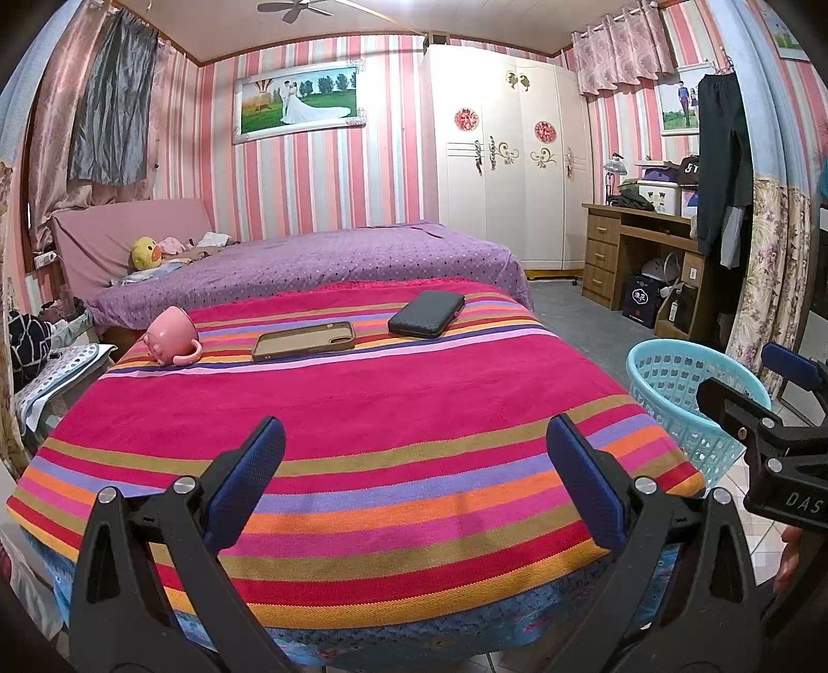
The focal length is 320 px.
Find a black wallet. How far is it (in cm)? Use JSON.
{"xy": [426, 313], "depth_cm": 48.0}
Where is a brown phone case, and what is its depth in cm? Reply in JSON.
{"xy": [304, 339], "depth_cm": 44.6}
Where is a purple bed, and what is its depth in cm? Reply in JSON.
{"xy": [310, 264], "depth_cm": 118.6}
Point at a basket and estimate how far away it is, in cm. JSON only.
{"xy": [678, 393], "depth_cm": 40.1}
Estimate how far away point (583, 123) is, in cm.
228.5
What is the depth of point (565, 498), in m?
0.19
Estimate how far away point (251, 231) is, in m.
2.78
